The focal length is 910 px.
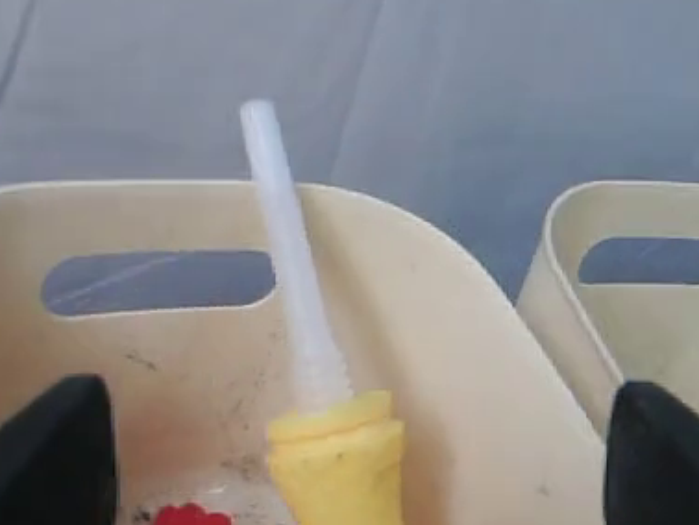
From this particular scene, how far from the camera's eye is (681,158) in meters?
0.591

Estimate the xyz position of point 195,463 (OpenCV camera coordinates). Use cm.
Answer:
(-6.1, 7.9, 36.7)

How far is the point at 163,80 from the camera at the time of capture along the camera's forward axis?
1.467ft

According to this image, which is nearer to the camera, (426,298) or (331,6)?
(426,298)

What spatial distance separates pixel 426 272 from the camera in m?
0.303

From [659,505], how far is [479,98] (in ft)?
1.396

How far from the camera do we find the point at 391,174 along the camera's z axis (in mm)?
532

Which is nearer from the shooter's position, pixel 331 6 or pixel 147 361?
pixel 147 361

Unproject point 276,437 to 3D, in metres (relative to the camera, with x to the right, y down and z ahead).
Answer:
(-0.021, 0.050, 0.266)

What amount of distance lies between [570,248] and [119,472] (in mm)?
193

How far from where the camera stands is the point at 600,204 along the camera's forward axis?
0.360 metres

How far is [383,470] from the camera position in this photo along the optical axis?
0.265 metres

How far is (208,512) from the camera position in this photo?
36.3 centimetres

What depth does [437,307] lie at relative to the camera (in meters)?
0.300

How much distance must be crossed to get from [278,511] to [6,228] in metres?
0.167

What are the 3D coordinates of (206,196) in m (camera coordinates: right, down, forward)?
(-0.046, -0.021, 0.291)

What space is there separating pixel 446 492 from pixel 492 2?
0.272 m

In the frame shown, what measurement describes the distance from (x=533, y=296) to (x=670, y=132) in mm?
304

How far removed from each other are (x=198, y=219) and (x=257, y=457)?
0.122m

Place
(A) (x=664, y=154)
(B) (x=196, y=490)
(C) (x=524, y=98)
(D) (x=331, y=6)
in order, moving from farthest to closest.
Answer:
(A) (x=664, y=154) → (C) (x=524, y=98) → (D) (x=331, y=6) → (B) (x=196, y=490)

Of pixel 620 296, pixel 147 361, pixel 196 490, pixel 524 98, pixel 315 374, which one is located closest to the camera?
pixel 315 374

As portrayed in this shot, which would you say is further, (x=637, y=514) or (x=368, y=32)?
(x=368, y=32)

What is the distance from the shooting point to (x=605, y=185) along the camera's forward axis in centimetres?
35.6
